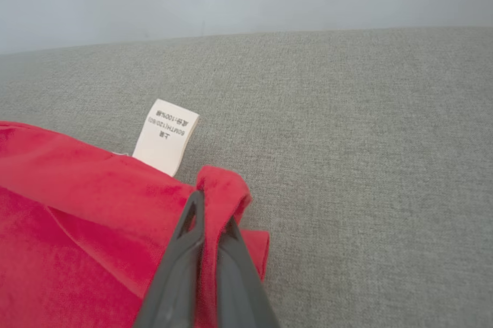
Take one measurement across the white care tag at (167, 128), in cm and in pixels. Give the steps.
Real span ~ 3.1 cm
Edge pixels: (152, 166), (177, 105)
Apparent span = sqrt((177 - 152)**2 + (166 - 105)**2) = 66 px
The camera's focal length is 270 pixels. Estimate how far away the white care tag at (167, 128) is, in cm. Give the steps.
Distance = focal length * real span / apparent span = 270 * 3.1 / 66 = 12.7 cm
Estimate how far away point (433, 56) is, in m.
0.194
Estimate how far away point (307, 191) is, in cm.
14.2
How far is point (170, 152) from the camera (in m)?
0.126
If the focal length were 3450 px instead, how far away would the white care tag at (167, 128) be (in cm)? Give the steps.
Distance = focal length * real span / apparent span = 3450 * 3.1 / 66 = 162.0 cm
